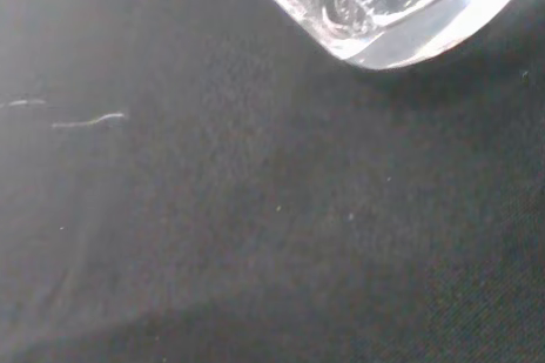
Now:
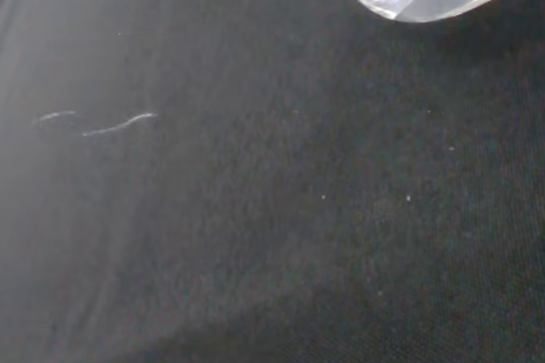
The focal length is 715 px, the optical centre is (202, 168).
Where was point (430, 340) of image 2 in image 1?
[360, 335]
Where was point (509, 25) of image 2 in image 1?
[443, 80]
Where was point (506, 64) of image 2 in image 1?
[438, 113]
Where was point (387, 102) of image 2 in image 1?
[338, 133]
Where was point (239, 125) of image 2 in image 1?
[206, 135]
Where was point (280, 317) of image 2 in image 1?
[235, 309]
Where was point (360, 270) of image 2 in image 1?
[306, 274]
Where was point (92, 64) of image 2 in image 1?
[63, 57]
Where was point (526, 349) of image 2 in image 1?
[434, 347]
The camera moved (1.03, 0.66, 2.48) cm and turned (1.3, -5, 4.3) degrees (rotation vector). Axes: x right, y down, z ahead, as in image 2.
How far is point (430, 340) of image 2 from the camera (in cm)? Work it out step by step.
Match in image 1: (360, 335)
Lens distortion: small
Without the rotation = (360, 335) rotated by (-1.3, 5, -4.3) degrees = (441, 341)
Parallax in x = 441 - 430 = 11 px
Pixels from centre = 441 - 202 = 239 px
Depth = (focal length * move right - pixels from centre * move ahead) / parallax = (715 * 1.03 - 239 * 2.48) / 11 = (736.45 - 592.72) / 11 = 143.73 / 11 = 13.1 cm
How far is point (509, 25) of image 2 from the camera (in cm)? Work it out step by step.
Match in image 1: (443, 80)
Lens distortion: small
Without the rotation = (443, 80) rotated by (-1.3, 5, -4.3) degrees = (507, 73)
Parallax in y = 73 - 25 = 48 px
Pixels from centre = 73 - 168 = -95 px
Depth = (focal length * move down - pixels from centre * move ahead) / parallax = (715 * 0.66 - (-95) * 2.48) / 48 = (471.9 - (-235.6)) / 48 = 707.5 / 48 = 14.7 cm
